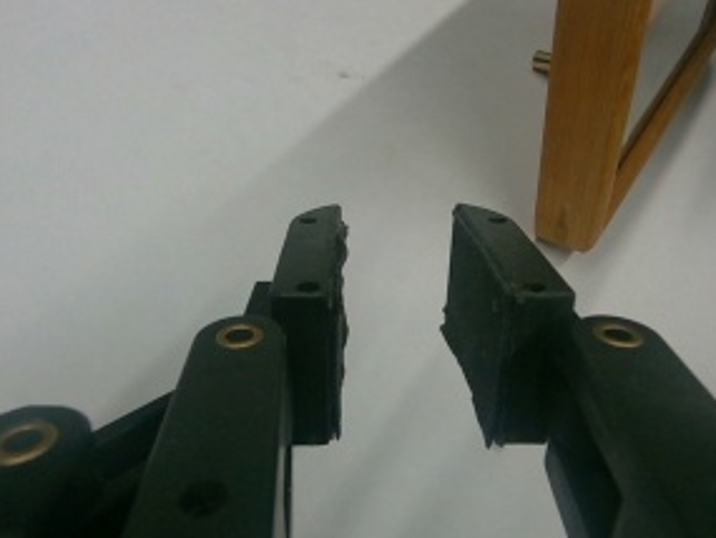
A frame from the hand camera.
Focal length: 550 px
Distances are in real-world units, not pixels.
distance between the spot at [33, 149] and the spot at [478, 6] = 209 millimeters.
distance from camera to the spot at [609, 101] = 152 millimeters.
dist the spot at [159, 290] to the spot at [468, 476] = 105 millimeters.
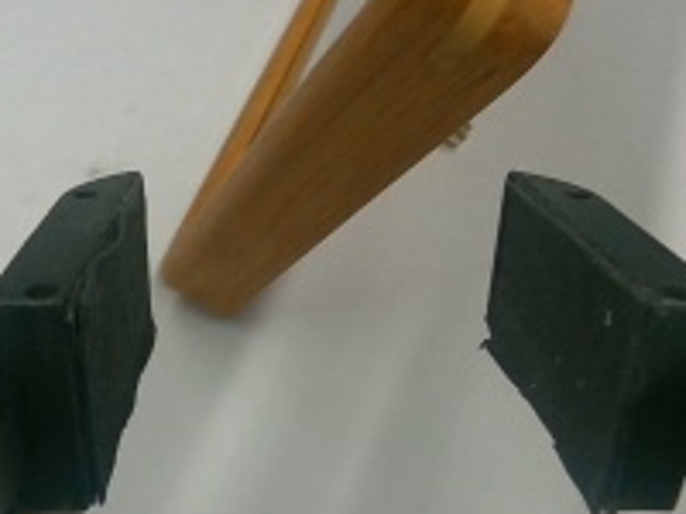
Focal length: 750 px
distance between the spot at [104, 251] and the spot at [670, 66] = 236 millimeters.
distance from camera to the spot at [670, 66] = 266 millimeters.
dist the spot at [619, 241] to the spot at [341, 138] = 52 millimeters.
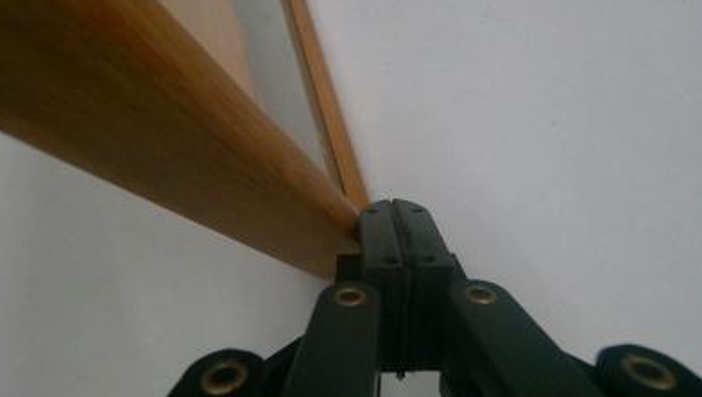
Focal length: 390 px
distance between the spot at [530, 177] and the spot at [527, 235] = 26 millimeters.
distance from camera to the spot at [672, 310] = 138 millimeters.
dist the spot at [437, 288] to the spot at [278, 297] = 53 millimeters.
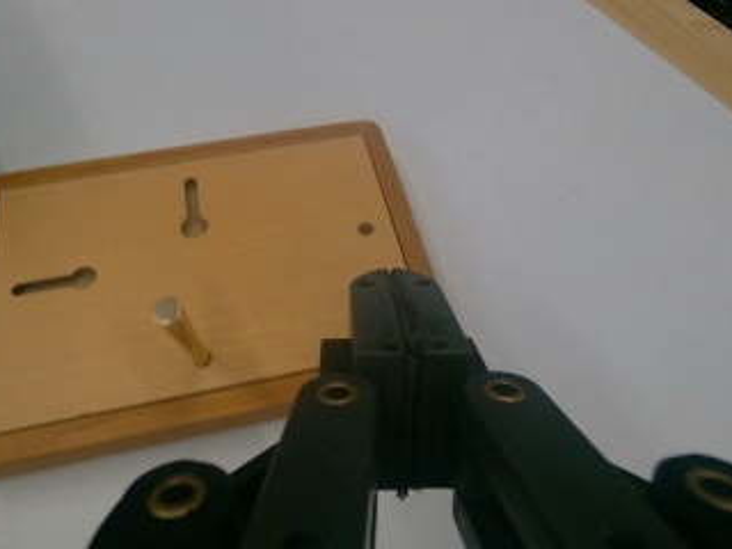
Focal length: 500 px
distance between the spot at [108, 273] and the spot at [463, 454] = 161 millimeters.
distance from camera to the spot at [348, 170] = 221 millimeters.
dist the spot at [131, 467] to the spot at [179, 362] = 39 millimeters.
